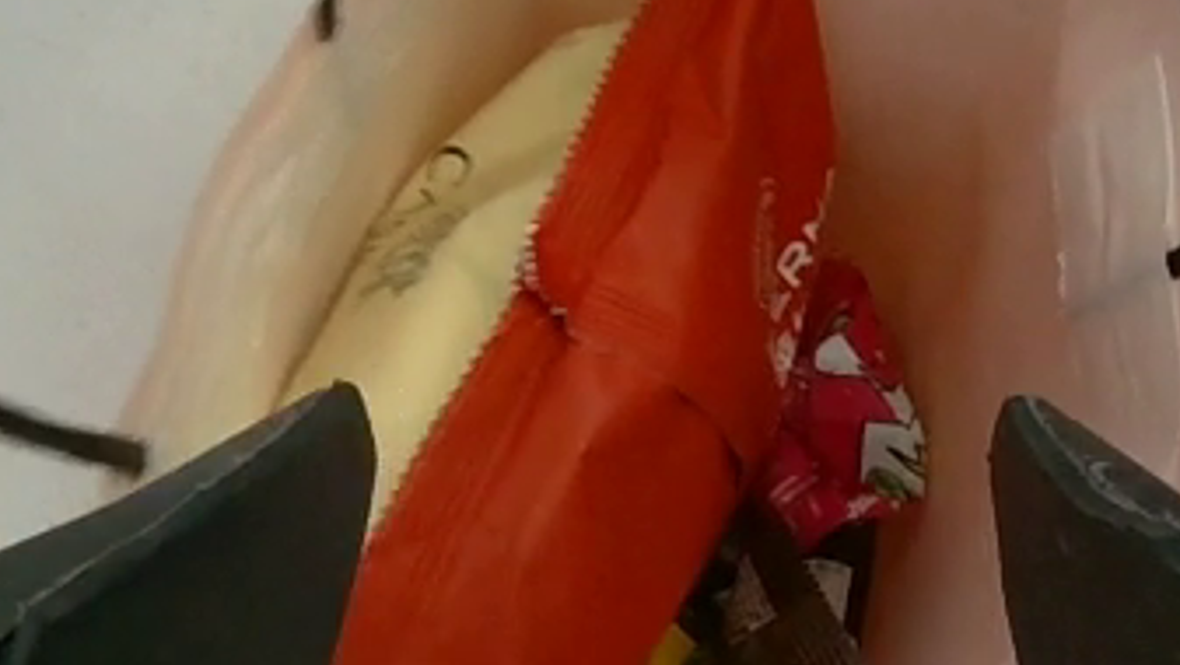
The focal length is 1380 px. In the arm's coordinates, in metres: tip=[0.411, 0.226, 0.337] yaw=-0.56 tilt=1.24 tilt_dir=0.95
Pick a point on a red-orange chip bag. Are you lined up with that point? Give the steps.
Red-orange chip bag: pixel (551, 516)
Going straight down, the gripper lands at: (610, 545)
Error right in the image ≈ -0.010 m
Error up in the image ≈ 0.003 m
Image right, in the arm's axes = (cos(yaw), sin(yaw)) = (cos(-0.56), sin(-0.56)) = (0.847, -0.531)
Image up, in the arm's axes = (-sin(yaw), cos(yaw)) = (0.531, 0.847)
Move = error right · image right + error up · image up = -0.010 · (0.847, -0.531) + 0.003 · (0.531, 0.847) = (-0.007, 0.008) m
Target = tip + move = (0.411, 0.226) + (-0.007, 0.008) = (0.404, 0.234) m
Distance to move = √((-0.007)² + 0.008²) = 0.011 m
Lined up (within 0.02 m)? 0.011 < 0.02, so yes
